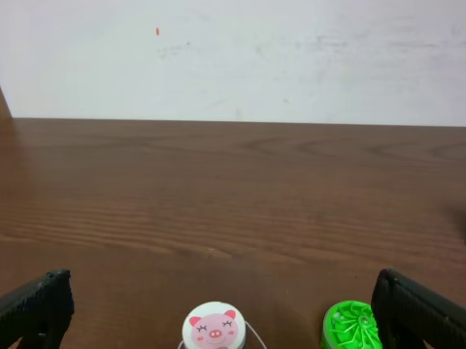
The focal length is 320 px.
Measured in the wrist cam image, the pig-faced rattle drum near 214,324's vertical distance from the end effector's aim line is 14.4 cm down.
Along where the gripper points, the separation between its tips and the pig-faced rattle drum near 214,324 is 10.1 cm.
